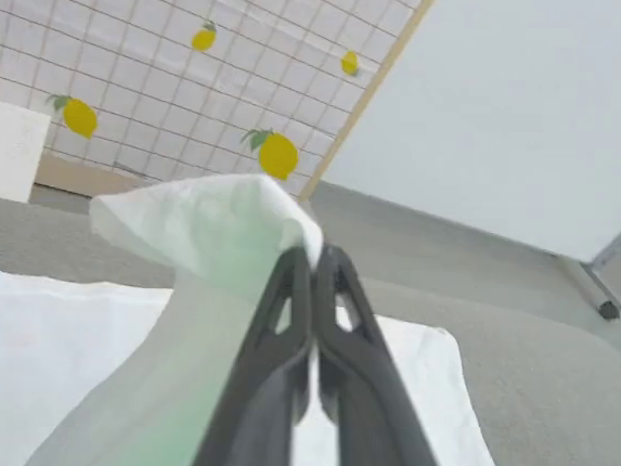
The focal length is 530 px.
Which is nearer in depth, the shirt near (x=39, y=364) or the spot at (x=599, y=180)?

The shirt near (x=39, y=364)

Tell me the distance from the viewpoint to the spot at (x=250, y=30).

80.6 centimeters

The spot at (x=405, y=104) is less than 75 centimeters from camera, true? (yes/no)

No

